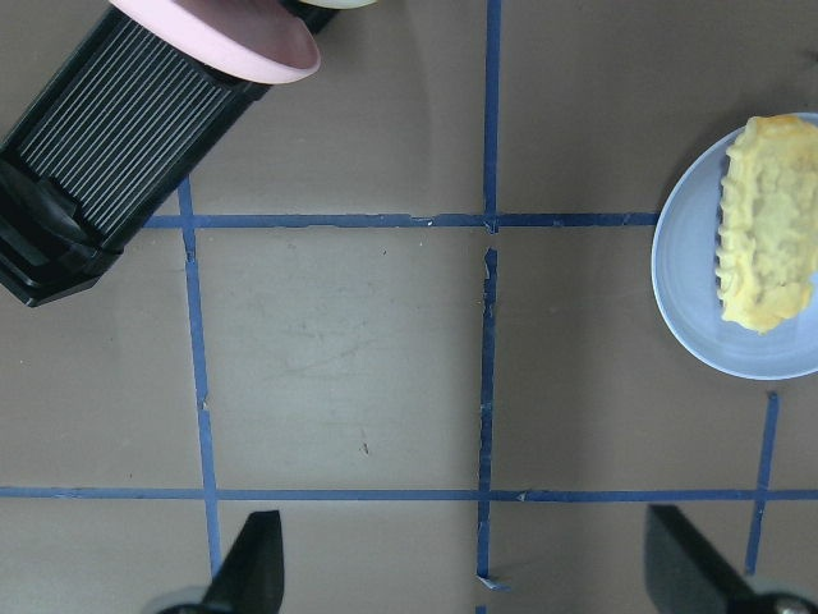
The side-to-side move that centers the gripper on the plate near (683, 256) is 20 centimetres to the right.
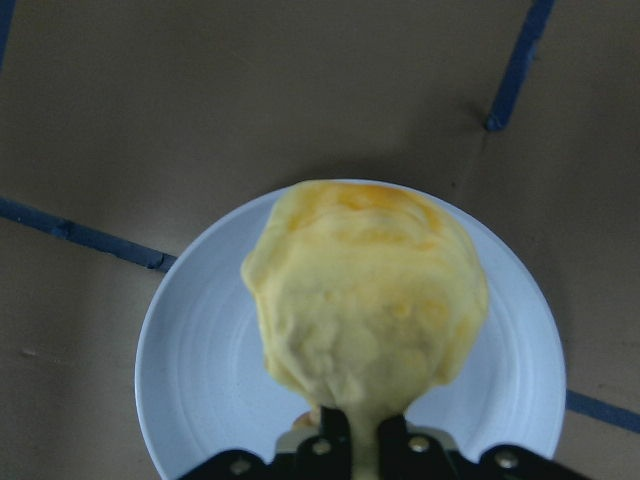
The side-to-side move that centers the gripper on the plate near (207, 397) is 7 centimetres to the left.
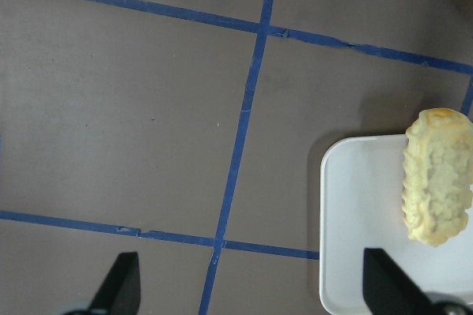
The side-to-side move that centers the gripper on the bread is 20 centimetres to the right.
